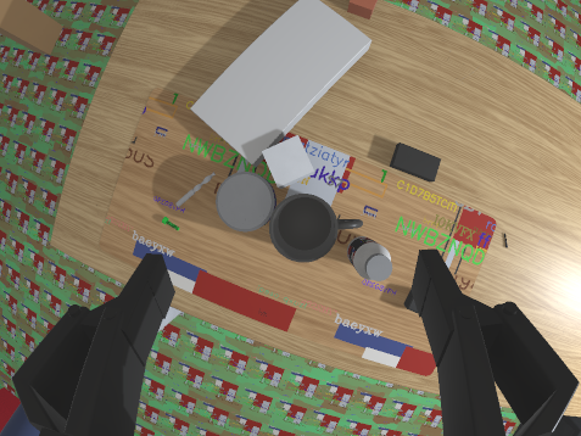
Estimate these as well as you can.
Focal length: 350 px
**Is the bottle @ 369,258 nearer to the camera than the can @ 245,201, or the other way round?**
bottle

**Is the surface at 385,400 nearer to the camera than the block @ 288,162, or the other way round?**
block @ 288,162

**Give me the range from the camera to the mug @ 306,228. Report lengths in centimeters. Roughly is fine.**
52

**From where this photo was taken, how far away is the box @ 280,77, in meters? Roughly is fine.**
0.48

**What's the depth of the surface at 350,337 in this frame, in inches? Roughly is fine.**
21

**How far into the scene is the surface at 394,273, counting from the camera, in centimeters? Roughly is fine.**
52

